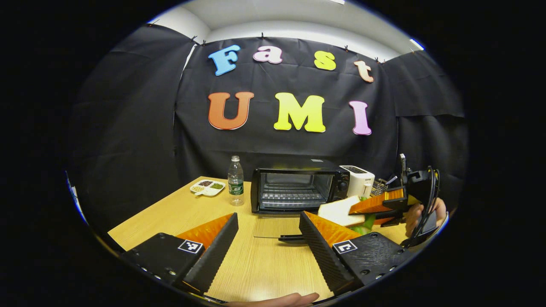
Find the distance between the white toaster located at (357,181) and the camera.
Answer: 0.456m
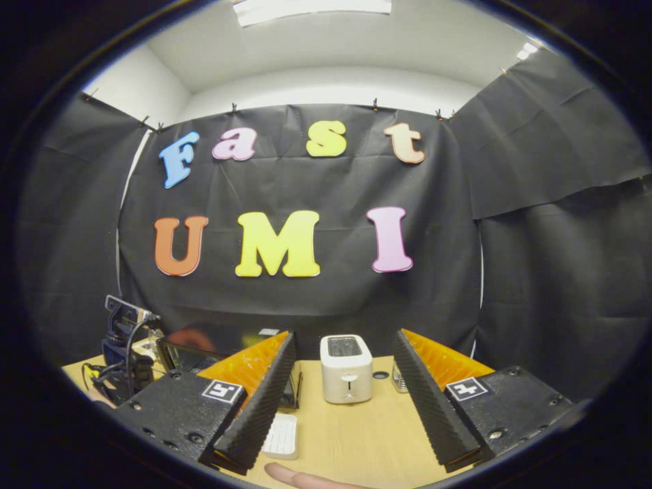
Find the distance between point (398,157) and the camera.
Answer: 0.964m
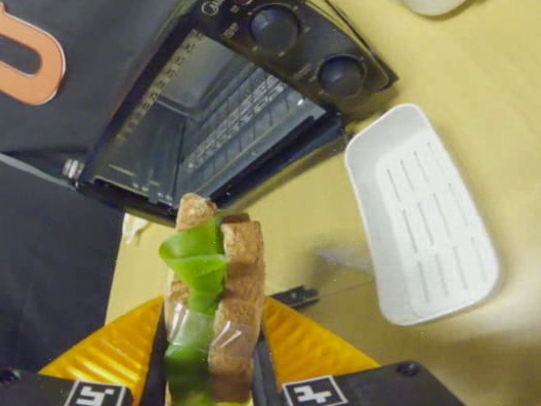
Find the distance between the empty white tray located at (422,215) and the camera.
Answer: 0.216m
